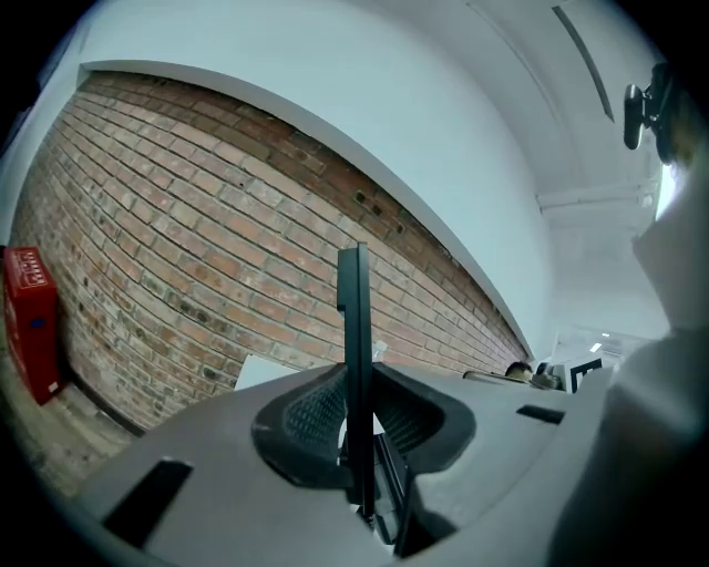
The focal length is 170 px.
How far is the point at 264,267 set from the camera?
0.46 meters

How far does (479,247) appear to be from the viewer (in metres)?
0.62

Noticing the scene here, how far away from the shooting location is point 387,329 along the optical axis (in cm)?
63.7

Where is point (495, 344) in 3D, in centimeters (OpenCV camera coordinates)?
(115.0, 51.1, 108.7)

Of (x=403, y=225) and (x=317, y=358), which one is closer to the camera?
(x=317, y=358)

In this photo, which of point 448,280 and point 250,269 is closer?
point 250,269

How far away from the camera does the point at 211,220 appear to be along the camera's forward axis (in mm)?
383

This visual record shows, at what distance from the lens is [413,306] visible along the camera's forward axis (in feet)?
2.24

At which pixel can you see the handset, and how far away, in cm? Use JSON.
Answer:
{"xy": [352, 322], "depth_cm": 10.8}

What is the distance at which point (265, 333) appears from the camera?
0.47 meters

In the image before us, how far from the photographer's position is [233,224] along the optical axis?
411 millimetres

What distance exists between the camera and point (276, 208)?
454 mm

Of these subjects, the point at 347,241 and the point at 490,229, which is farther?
the point at 490,229

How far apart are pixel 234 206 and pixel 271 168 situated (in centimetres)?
16.5

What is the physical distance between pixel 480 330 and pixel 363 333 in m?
1.21

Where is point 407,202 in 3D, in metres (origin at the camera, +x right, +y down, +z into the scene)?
(0.182, -0.282, 0.539)

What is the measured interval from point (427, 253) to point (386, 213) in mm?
254

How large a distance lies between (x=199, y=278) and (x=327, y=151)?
0.58m
